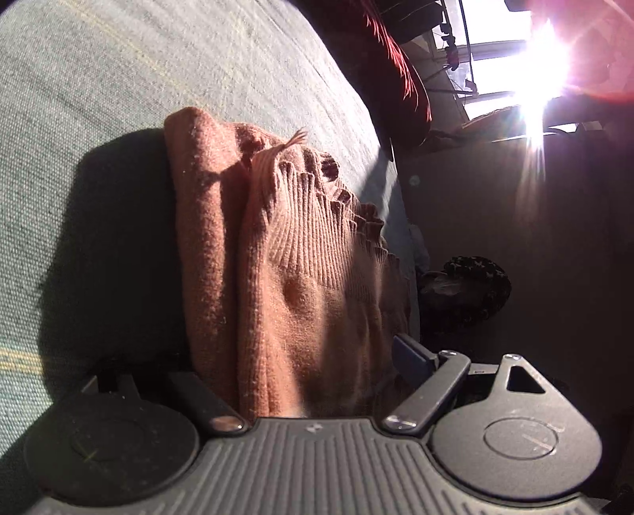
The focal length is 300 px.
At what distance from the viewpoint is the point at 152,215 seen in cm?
10.9

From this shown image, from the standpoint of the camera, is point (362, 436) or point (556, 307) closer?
point (362, 436)

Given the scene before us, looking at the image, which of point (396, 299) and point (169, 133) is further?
point (396, 299)

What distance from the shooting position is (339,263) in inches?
9.07

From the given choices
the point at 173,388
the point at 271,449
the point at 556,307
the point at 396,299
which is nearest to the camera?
the point at 271,449

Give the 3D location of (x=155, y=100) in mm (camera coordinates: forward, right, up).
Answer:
(113, -78, 82)

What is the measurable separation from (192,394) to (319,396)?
10.5 centimetres

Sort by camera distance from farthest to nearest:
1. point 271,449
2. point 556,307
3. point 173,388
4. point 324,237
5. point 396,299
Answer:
1. point 556,307
2. point 396,299
3. point 324,237
4. point 173,388
5. point 271,449

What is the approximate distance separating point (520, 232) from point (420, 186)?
78.0 centimetres

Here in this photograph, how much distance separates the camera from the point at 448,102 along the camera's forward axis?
2.009 m

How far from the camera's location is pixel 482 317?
4.352ft

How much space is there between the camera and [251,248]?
11.2 centimetres

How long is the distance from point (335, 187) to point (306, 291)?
156mm

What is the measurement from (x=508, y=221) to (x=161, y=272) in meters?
2.067

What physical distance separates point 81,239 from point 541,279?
2086 millimetres

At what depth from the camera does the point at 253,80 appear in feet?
0.678

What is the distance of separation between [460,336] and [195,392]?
6.238 ft

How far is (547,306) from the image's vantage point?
143.8 centimetres

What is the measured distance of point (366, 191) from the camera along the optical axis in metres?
0.462

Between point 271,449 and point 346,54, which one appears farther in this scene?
point 346,54

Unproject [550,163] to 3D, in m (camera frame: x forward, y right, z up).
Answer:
(1.506, 1.680, 0.740)

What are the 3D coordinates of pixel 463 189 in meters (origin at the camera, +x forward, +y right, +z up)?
(1.816, 1.034, 0.544)

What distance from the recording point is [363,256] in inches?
12.14
